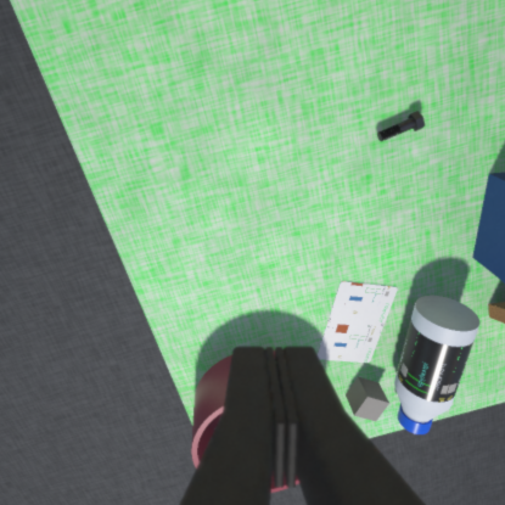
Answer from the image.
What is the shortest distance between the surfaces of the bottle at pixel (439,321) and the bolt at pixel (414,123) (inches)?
about 6 inches
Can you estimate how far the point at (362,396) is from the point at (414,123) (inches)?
about 10 inches
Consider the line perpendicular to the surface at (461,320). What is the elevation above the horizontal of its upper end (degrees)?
about 0°
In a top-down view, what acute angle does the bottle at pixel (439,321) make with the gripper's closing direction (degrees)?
about 87°
